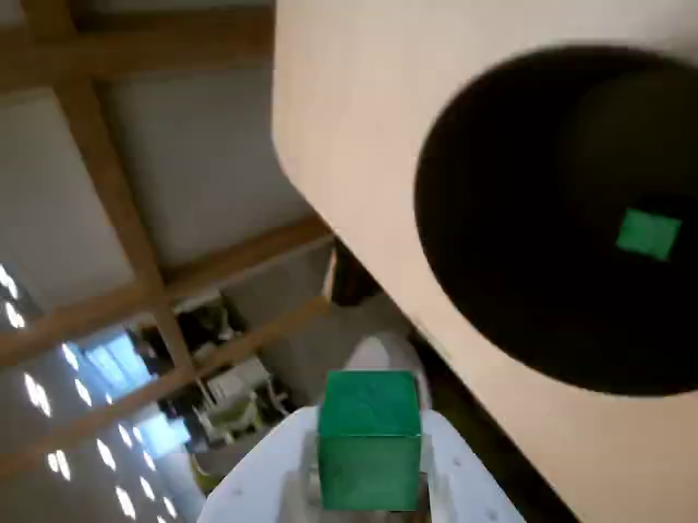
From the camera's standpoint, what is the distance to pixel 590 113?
0.172 metres

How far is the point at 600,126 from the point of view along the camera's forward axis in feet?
0.562

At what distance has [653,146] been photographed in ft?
0.519

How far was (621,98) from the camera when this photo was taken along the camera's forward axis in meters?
0.161

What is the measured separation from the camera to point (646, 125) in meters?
0.157
